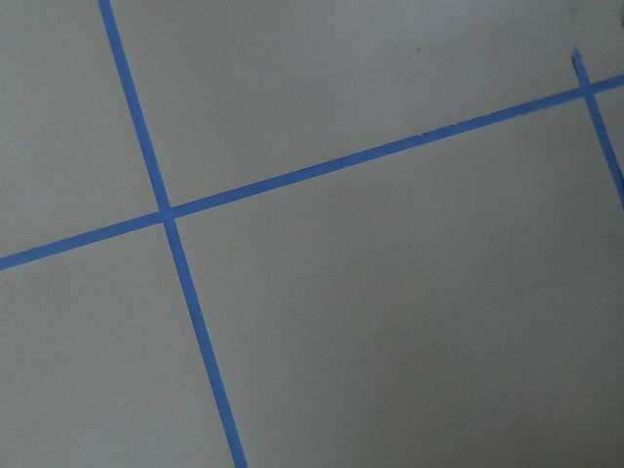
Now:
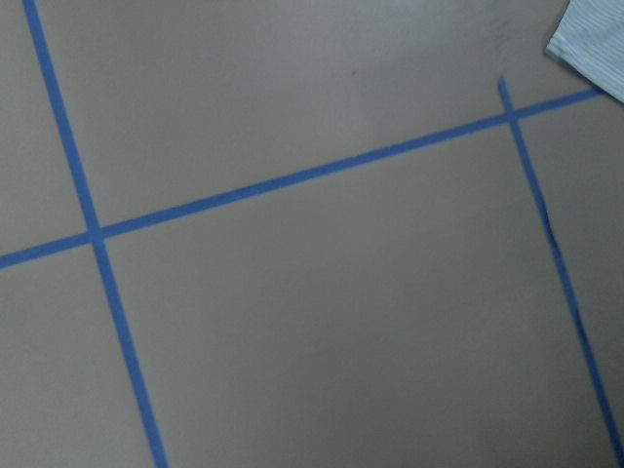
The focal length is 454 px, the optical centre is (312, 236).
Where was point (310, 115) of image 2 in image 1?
[374, 94]
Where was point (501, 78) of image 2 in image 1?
[576, 51]
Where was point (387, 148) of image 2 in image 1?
[454, 126]
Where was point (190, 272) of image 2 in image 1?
[256, 251]
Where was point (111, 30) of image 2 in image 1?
[180, 15]
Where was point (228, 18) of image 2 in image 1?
out of view
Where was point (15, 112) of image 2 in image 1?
[91, 97]
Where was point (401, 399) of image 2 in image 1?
[468, 383]
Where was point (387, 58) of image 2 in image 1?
[454, 33]
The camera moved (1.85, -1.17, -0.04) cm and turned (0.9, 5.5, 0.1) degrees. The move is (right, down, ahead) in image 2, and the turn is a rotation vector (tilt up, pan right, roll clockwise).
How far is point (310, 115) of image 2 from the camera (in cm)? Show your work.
Match in image 1: (374, 94)
Lens distortion: small
Corrected for the turn = (374, 94) rotated by (-0.9, -5.5, -0.1) degrees = (330, 103)
Shift in x = 330 - 310 = 20 px
Pixels from centre = 330 - 312 = 18 px
Depth = (focal length * move right - pixels from centre * move ahead) / shift = (454 * 1.85 - 18 * (-0.04)) / 20 = (839.9 - (-0.72)) / 20 = 840.62 / 20 = 42.0 cm
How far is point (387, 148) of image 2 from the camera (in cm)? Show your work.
Match in image 1: (454, 126)
Lens distortion: small
Corrected for the turn = (454, 126) rotated by (-0.9, -5.5, -0.1) degrees = (407, 136)
Shift in x = 407 - 387 = 20 px
Pixels from centre = 407 - 312 = 95 px
Depth = (focal length * move right - pixels from centre * move ahead) / shift = (454 * 1.85 - 95 * (-0.04)) / 20 = (839.9 - (-3.8)) / 20 = 843.7 / 20 = 42.2 cm
